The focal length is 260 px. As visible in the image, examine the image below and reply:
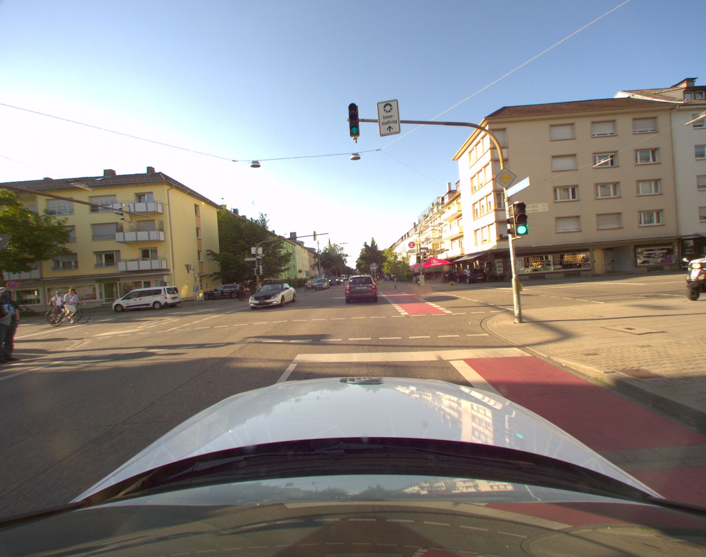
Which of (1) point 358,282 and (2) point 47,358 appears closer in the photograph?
(2) point 47,358

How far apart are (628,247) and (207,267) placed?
4423 cm

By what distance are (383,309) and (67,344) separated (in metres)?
11.0

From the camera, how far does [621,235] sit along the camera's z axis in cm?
2376

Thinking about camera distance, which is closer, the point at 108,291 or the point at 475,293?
the point at 475,293

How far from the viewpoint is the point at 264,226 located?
32.1 meters

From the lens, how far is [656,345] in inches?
174

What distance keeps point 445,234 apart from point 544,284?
21822 millimetres

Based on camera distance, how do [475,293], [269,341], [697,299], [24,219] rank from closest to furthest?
1. [269,341]
2. [697,299]
3. [475,293]
4. [24,219]

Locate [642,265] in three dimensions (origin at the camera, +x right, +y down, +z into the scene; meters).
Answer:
(25.41, -1.04, 23.56)

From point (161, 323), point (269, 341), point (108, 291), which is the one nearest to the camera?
point (269, 341)

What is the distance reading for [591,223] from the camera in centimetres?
2378

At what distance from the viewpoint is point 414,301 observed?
43.2 feet

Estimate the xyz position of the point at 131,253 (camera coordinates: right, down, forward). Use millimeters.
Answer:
(-22613, -2278, 26393)

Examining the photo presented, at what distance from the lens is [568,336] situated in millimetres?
5382

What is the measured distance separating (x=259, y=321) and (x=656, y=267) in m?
33.9

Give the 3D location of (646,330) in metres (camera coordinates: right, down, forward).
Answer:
(5.71, 1.05, 5.23)

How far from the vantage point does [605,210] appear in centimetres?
2375

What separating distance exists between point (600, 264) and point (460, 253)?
13365 mm

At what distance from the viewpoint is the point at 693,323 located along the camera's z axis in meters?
5.41

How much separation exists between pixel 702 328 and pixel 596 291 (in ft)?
27.1

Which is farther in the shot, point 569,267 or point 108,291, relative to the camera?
point 108,291

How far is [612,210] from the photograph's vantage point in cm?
2373
